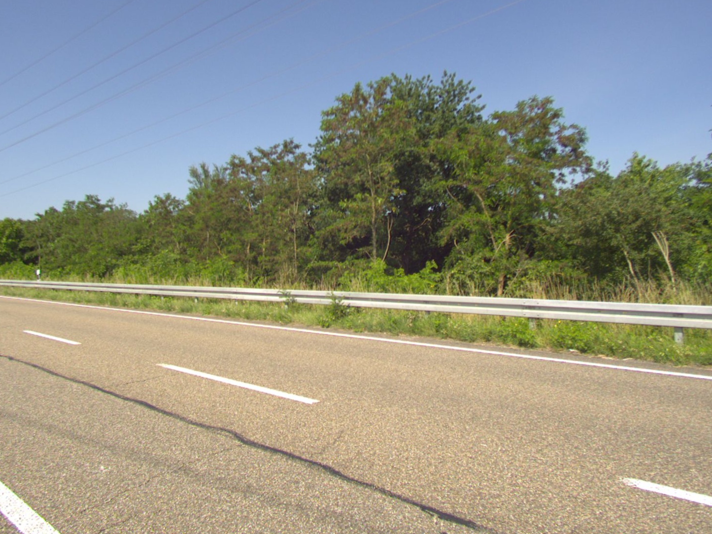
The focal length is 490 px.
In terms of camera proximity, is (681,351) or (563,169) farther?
(563,169)

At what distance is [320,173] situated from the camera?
25.5 metres

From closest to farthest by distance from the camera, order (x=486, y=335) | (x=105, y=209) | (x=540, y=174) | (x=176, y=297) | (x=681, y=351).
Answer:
1. (x=681, y=351)
2. (x=486, y=335)
3. (x=176, y=297)
4. (x=540, y=174)
5. (x=105, y=209)

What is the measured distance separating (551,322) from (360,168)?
13438 mm

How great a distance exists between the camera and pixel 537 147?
72.5 ft

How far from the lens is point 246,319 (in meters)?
12.3

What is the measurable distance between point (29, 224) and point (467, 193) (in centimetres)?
4318

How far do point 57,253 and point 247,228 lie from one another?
21055mm

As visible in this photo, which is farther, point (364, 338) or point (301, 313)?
point (301, 313)

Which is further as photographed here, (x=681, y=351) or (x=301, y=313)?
(x=301, y=313)

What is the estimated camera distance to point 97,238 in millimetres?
38988

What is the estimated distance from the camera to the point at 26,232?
147ft

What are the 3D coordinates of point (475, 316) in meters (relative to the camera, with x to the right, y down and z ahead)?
(2.43, 0.99, 10.48)

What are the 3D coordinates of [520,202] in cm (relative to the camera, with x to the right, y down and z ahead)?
(705, -273, 2223)

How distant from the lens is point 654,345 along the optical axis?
7.56 metres

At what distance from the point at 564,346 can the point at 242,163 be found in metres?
22.9

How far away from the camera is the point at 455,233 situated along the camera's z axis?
2107cm

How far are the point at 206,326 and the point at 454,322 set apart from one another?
577cm

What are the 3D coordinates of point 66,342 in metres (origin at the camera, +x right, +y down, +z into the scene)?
(-5.62, 1.44, 9.03)

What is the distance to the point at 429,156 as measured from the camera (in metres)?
24.0

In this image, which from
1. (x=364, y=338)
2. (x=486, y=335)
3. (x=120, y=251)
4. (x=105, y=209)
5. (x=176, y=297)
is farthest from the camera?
(x=105, y=209)

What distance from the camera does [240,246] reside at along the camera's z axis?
28618 millimetres

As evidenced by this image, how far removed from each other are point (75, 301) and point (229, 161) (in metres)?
11.7
